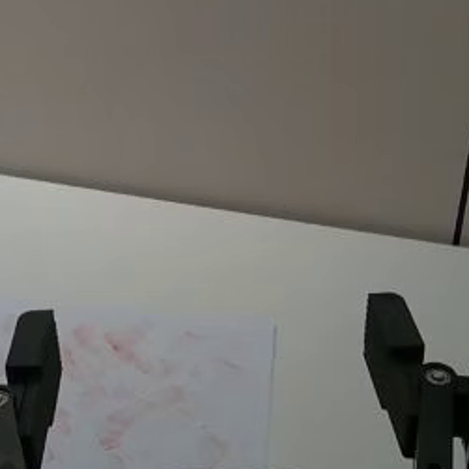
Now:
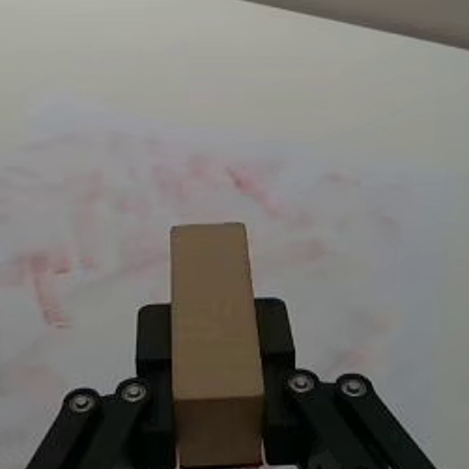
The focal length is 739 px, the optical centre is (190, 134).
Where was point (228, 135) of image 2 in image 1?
[96, 307]
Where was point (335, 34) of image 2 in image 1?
[171, 213]
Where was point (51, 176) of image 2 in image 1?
out of view
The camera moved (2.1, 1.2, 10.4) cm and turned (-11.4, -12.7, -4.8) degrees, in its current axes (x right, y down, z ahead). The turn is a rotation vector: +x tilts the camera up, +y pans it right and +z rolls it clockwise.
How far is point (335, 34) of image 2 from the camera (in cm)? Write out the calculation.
Same point in image 1: (171, 213)
Lens distortion: small
Without the rotation = (171, 213) rotated by (11.4, 12.7, 4.8) degrees = (337, 70)
Parallax in y = 70 − 34 = 36 px
Pixels from centre = 70 − 134 = -64 px
Depth = (focal length × move down − pixels from centre × move ahead) ÷ parallax = (739 × 1.2 − (-64) × 10.4) ÷ 36 = (886.8 − (-665.6)) ÷ 36 = 1552.4 ÷ 36 = 43.1 cm
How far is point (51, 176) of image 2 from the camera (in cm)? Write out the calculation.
Same point in image 1: out of view, so can't triangulate
Depth by eye ≈ 32.8 cm
